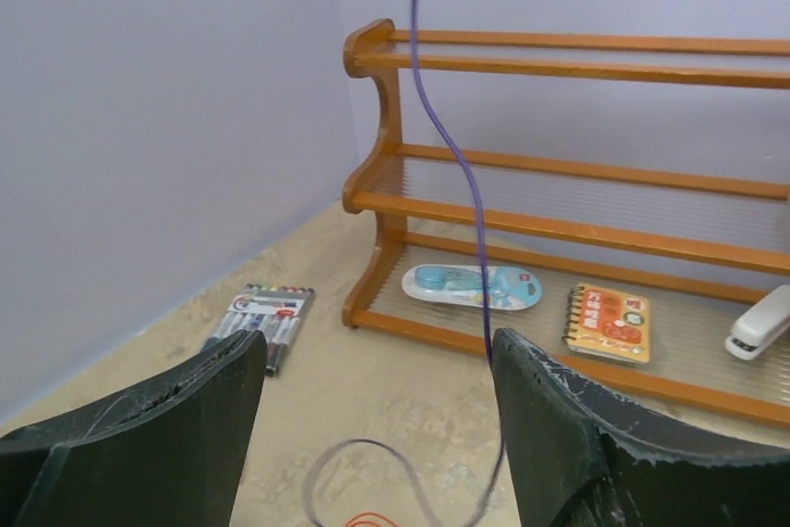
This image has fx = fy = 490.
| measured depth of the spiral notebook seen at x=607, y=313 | 54.0 centimeters |
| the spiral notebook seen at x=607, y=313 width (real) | 8.5 centimeters |
